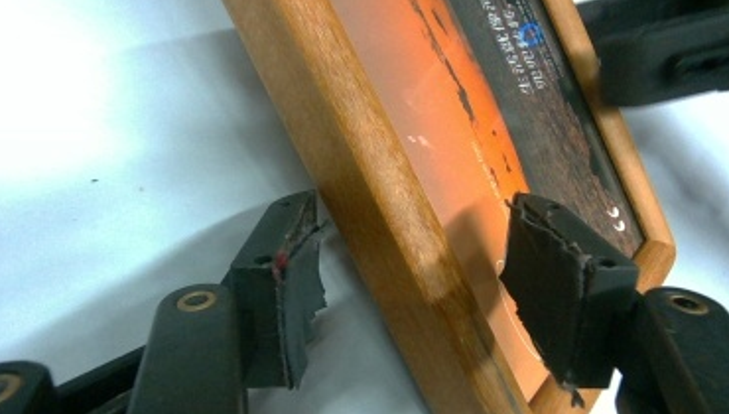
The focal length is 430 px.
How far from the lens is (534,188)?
4.12 inches

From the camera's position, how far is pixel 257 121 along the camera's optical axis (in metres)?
0.130

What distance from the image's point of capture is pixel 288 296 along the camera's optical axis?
7.2cm

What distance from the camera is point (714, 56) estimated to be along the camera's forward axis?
123 millimetres

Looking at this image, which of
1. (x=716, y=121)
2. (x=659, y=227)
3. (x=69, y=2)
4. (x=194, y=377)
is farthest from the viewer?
(x=716, y=121)

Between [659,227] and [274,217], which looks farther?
[659,227]

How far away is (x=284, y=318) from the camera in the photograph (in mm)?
71

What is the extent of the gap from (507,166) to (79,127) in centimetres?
10.5

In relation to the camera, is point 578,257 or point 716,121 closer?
point 578,257

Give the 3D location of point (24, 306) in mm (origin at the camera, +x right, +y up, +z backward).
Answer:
(-69, -20, -87)

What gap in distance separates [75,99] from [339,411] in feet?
0.337

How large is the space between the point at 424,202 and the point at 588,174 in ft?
0.258

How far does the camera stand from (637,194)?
144 mm

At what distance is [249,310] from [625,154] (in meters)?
0.135

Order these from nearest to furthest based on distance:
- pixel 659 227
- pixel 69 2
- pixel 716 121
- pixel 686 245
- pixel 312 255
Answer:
pixel 312 255, pixel 69 2, pixel 659 227, pixel 686 245, pixel 716 121

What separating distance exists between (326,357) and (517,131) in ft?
0.243

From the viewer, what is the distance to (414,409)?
0.111 m

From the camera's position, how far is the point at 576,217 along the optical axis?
3.26 inches

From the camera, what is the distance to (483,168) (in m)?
0.095

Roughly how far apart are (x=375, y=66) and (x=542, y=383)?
78 millimetres

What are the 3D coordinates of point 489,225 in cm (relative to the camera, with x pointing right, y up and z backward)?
(2.8, -0.4, -9.3)

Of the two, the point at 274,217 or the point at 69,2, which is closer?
the point at 274,217

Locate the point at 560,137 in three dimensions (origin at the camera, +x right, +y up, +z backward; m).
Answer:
(0.056, 0.020, -0.121)
